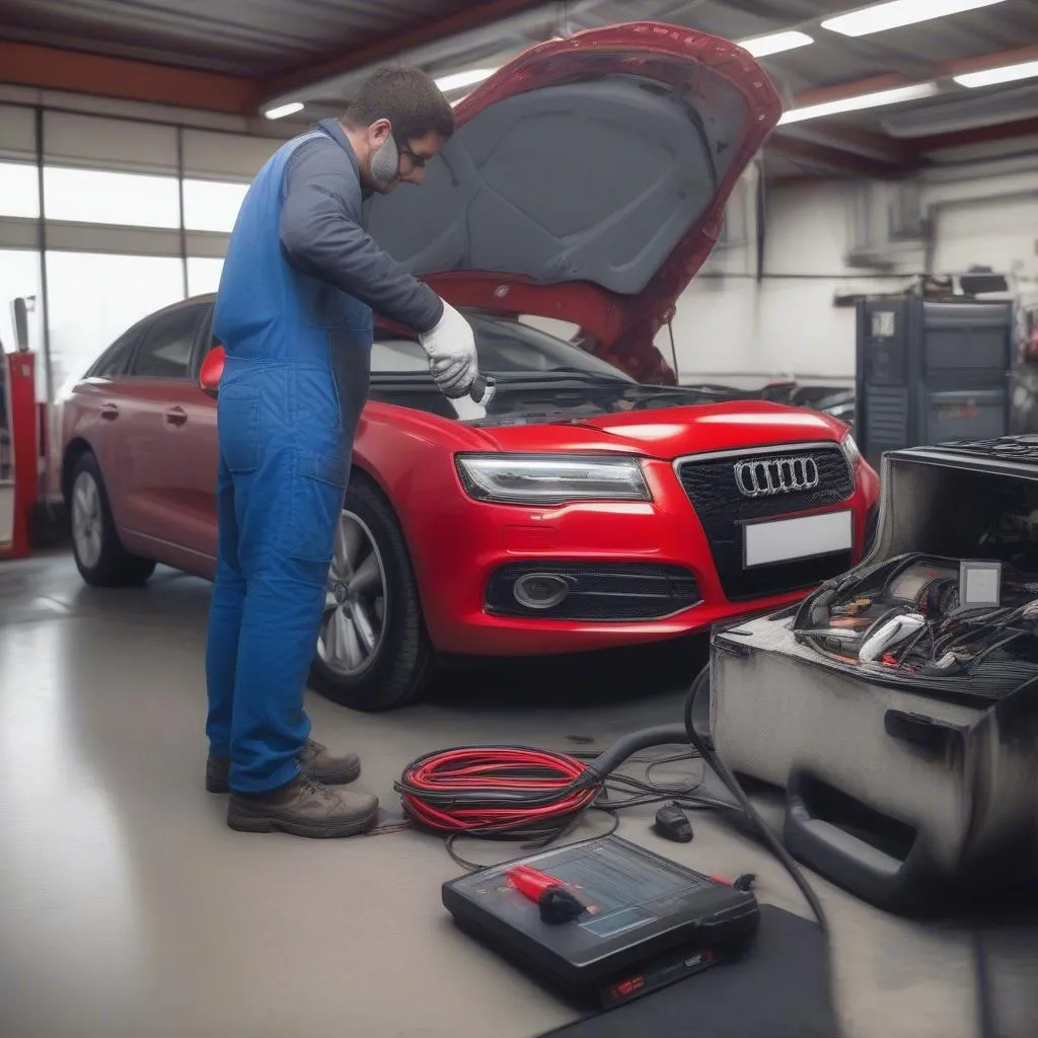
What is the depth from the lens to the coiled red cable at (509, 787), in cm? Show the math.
Edge pixels: (395, 789), (600, 789)
Actual size across the line of sight ≈ 39.1 cm
Size in the image = 600 − 395 = 205 px
Focal length ≈ 1150 px
Distance from the camera = focal length × actual size ÷ size in the image = 1150 × 39.1 ÷ 205 = 219.3 cm
